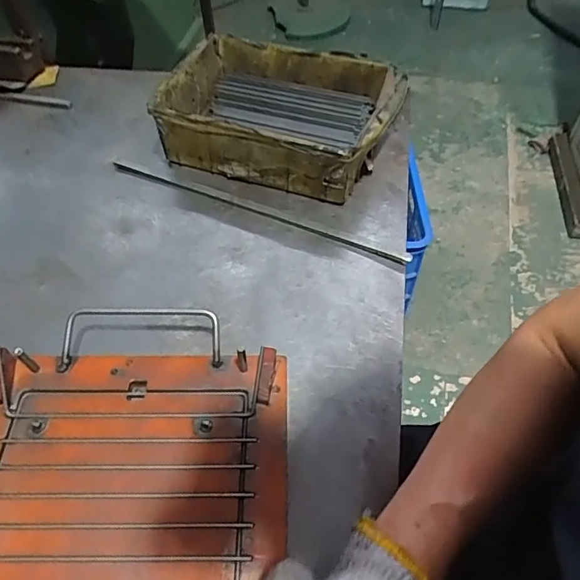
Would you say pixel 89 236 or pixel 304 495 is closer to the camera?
pixel 304 495

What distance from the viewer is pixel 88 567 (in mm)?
330

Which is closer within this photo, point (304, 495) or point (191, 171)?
point (304, 495)

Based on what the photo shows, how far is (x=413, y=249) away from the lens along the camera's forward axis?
40.43 inches

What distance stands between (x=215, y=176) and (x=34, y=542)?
0.396m

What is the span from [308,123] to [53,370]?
0.405 m

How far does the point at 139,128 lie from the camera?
2.034ft

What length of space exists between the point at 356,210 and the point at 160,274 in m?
0.219

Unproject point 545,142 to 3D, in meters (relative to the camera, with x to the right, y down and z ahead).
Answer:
(0.843, -0.487, 1.631)

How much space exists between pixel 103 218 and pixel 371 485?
0.389 m

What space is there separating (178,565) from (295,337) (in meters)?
0.201

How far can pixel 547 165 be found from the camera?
1.573 m

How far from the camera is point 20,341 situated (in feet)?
1.455

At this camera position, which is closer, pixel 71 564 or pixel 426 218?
pixel 71 564

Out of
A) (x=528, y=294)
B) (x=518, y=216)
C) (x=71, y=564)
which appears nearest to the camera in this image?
(x=71, y=564)

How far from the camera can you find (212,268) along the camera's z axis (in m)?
0.498

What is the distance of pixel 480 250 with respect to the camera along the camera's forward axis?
140.4cm

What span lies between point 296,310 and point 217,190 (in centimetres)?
18.4

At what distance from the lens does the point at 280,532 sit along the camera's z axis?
34.3cm

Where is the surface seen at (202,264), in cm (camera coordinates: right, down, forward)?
(-8.9, -2.6, 50.1)

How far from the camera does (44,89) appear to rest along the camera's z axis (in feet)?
2.331

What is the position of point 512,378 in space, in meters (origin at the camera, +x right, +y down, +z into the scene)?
(0.148, 0.059, 0.329)

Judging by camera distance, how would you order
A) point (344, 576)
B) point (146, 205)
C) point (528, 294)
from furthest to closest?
point (528, 294) > point (146, 205) > point (344, 576)
